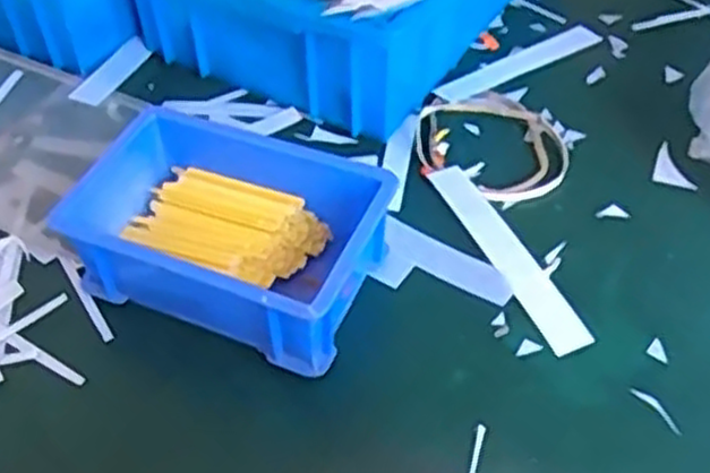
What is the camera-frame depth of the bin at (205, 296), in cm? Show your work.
Opposite edges: (81, 176), (363, 284)
True size across the line of sight ≈ 14.9 cm
Size in pixels = √((363 − 81)² + (284 − 176)²) = 302 px
Focal length ≈ 860 px
Depth = focal length × true size / size in pixels = 860 × 14.9 / 302 = 42.4 cm
